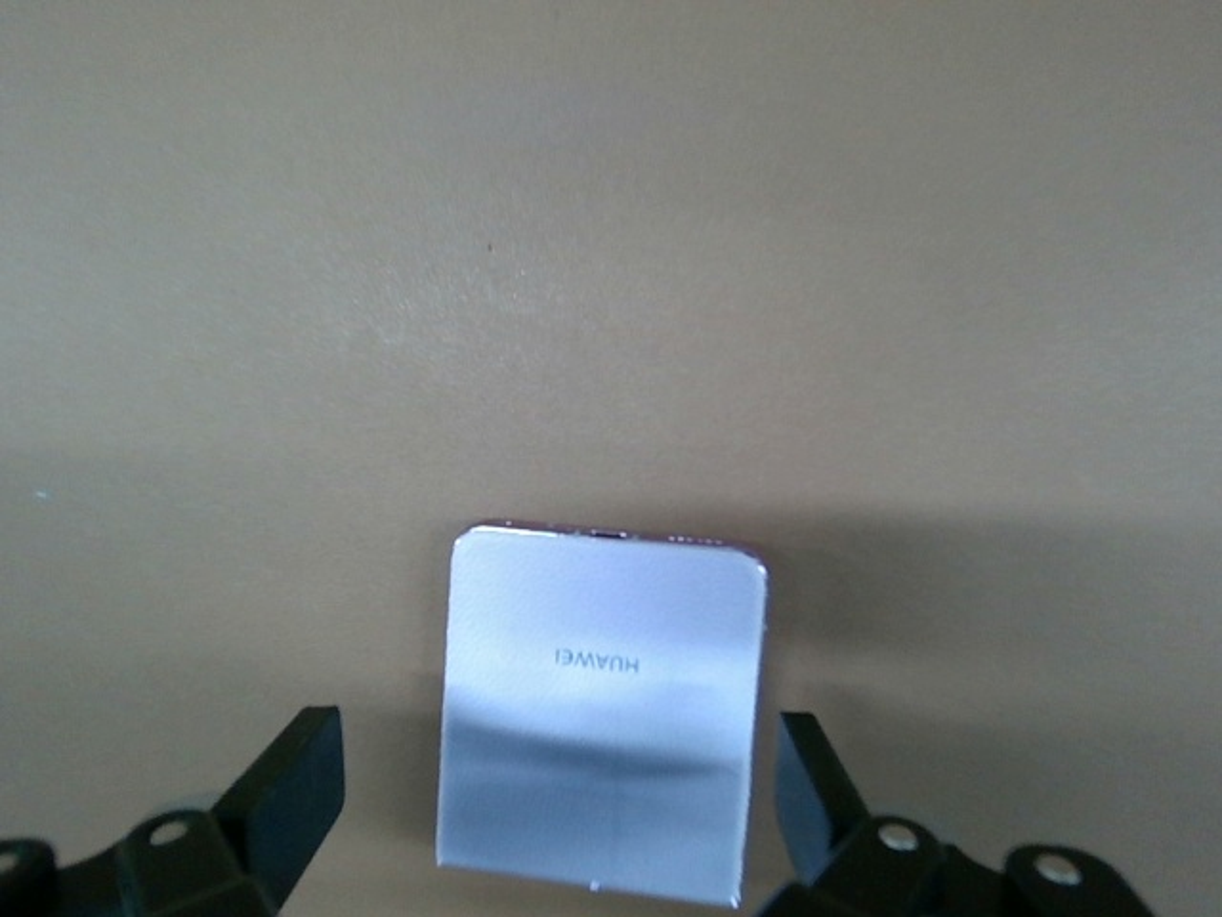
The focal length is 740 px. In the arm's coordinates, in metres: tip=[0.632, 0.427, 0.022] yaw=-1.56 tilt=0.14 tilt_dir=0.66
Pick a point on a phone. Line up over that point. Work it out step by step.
Phone: at (604, 648)
Where the gripper would land: (573, 715)
Offset right in the image ≈ 0.008 m
Offset up in the image ≈ 0.016 m
Image right, in the arm's axes = (cos(yaw), sin(yaw)) = (cos(-1.56), sin(-1.56)) = (0.011, -1.000)
Image up, in the arm's axes = (-sin(yaw), cos(yaw)) = (1.000, 0.011)
Move = offset right · image right + offset up · image up = 0.008 · (0.011, -1.000) + 0.016 · (1.000, 0.011) = (0.016, -0.008) m
Target = tip + move = (0.632, 0.427) + (0.016, -0.008) = (0.648, 0.419) m
Distance to move = √(0.016² + (-0.008)²) = 0.018 m
Lined up before the move (within 0.02 m)? 0.018 < 0.02, so yes
